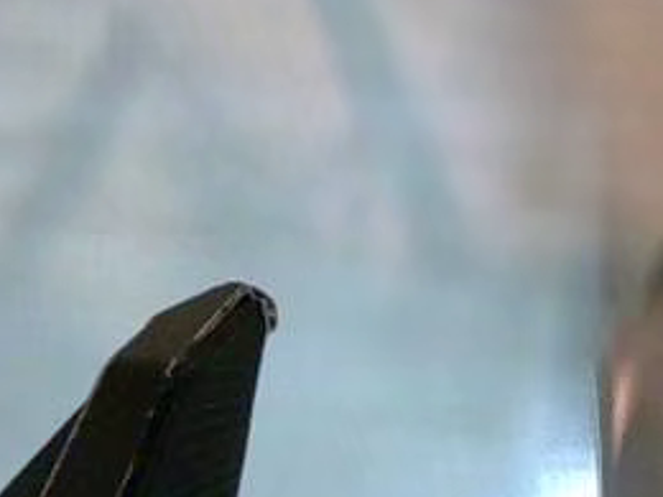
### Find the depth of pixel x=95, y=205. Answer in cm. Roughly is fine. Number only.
56

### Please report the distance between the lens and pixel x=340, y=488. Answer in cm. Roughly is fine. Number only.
52

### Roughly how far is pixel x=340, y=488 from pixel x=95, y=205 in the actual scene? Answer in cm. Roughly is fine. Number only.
19

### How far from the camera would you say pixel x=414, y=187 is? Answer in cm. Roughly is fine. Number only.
50

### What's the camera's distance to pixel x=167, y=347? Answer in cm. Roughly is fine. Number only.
9

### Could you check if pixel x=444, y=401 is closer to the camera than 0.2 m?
no

